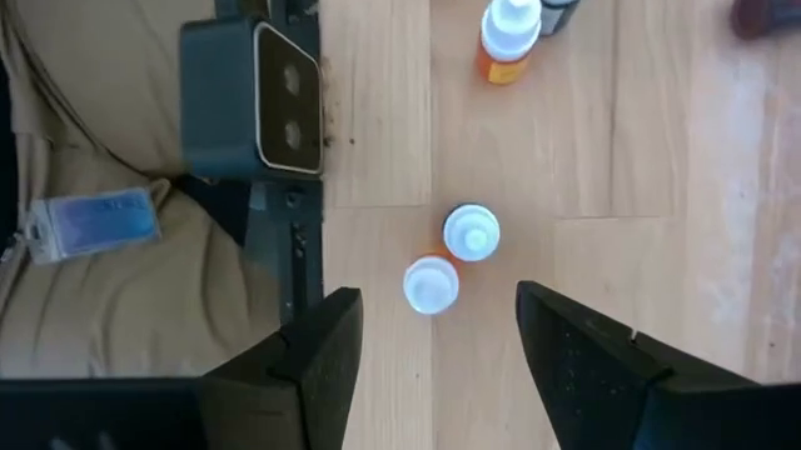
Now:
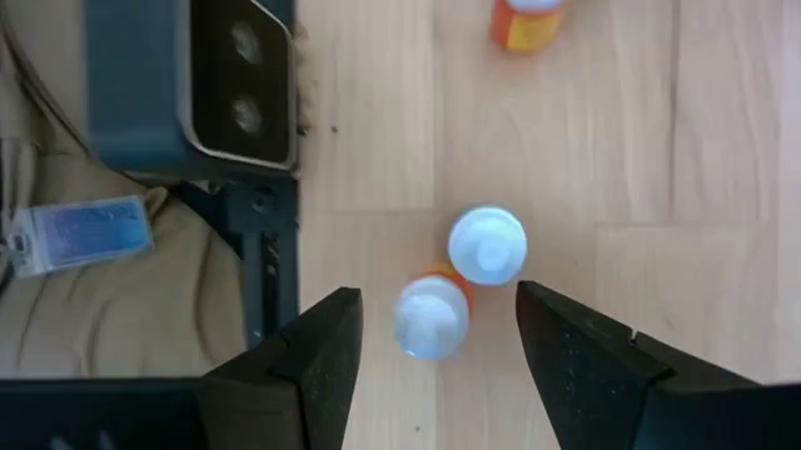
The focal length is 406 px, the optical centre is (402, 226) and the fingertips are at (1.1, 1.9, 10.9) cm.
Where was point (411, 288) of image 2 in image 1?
[414, 265]
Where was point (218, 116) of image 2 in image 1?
[276, 138]
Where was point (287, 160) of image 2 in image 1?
[318, 167]
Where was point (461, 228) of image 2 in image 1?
[452, 220]
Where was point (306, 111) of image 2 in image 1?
[329, 127]
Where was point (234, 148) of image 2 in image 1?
[285, 160]
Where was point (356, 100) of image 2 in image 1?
[368, 117]
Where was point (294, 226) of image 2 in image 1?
[320, 219]
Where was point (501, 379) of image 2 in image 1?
[482, 333]
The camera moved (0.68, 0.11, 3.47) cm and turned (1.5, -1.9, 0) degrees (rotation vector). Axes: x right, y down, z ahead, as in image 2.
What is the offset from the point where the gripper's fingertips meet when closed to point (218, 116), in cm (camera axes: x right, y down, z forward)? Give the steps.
Match in image 1: (276, 138)
Lens distortion: small
Without the rotation = (276, 138) rotated by (-1.5, 1.9, 0) degrees = (291, 150)
Disparity in x = 291 - 218 = 73 px
Pixels from centre = 291 - 402 = -111 px
Depth = (focal length · move right - pixels from centre · move ahead) / disparity = (406 · 0.68 - (-111) · 3.47) / 73 = (276.08 - (-385.17)) / 73 = 661.25 / 73 = 9.1 cm
Right of the camera = (x - centre x) · depth / focal length = (218 - 402) · 9.1 / 406 = -4.1 cm
Down from the camera = (y - centre y) · depth / focal length = (116 - 226) · 9.1 / 406 = -2.5 cm
Offset = (right, down, depth) - fingertips = (-4.1, -2.5, 9.1) - (1.1, 1.9, 10.9) = (-5.2, -4.4, -1.8) cm
Would the fingertips close on that exact spot? no
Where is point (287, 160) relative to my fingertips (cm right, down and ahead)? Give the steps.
Match in image 1: (318, 167)
Lens distortion: small
Without the rotation = (318, 167) rotated by (-1.5, 1.9, 0) degrees = (332, 178)
Disparity in x = 332 - 287 = 45 px
Pixels from centre = 332 - 402 = -70 px
Depth = (focal length · move right - pixels from centre · move ahead) / disparity = (406 · 0.68 - (-70) · 3.47) / 45 = (276.08 - (-242.9)) / 45 = 518.98 / 45 = 11.5 cm
Right of the camera = (x - centre x) · depth / focal length = (287 - 402) · 11.5 / 406 = -3.3 cm
Down from the camera = (y - centre y) · depth / focal length = (160 - 226) · 11.5 / 406 = -1.9 cm
Offset = (right, down, depth) - fingertips = (-3.3, -1.9, 11.5) - (1.1, 1.9, 10.9) = (-4.4, -3.8, 0.6) cm
Would the fingertips close on that exact spot? no
